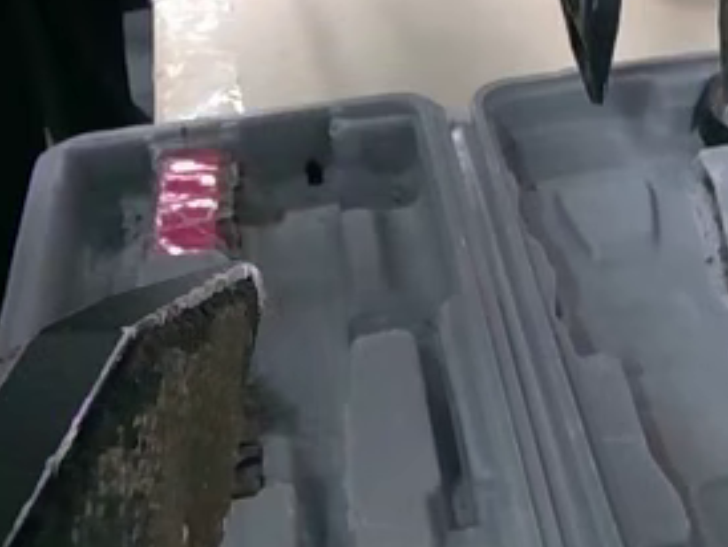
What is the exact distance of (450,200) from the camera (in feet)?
0.950

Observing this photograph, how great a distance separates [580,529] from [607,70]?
0.144 metres

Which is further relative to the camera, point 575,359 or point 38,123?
point 38,123

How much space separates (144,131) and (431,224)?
90mm

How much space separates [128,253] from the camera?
310mm

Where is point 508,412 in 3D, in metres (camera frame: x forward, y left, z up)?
(0.234, -0.033, -0.031)

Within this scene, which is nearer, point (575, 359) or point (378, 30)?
point (575, 359)

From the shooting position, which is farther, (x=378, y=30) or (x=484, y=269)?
(x=378, y=30)

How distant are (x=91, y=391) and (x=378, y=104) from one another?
0.830 ft

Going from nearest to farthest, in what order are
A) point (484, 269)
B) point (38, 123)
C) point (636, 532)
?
point (636, 532) < point (484, 269) < point (38, 123)

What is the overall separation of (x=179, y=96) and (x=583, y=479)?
0.228 metres

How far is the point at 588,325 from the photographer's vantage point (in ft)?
0.861

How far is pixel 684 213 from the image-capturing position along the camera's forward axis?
0.952 feet

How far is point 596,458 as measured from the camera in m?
0.224

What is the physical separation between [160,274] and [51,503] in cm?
22.7

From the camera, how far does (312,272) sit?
0.969ft

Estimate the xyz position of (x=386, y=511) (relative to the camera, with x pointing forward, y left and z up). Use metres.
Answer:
(0.224, -0.005, -0.050)

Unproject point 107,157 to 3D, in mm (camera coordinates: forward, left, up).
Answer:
(318, 74, 34)

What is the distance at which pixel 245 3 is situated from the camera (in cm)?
43.0

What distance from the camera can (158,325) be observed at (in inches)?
3.11

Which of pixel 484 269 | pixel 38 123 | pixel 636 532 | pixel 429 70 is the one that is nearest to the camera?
pixel 636 532

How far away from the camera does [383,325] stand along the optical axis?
0.907ft

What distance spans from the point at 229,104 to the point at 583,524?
0.221 m
